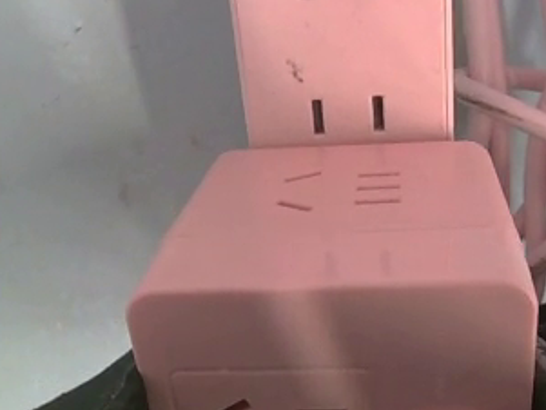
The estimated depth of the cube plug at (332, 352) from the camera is 0.096 metres.
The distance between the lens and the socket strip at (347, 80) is 0.140 metres.
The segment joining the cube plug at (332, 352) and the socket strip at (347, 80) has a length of 0.063 metres.
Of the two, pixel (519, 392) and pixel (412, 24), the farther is pixel (412, 24).
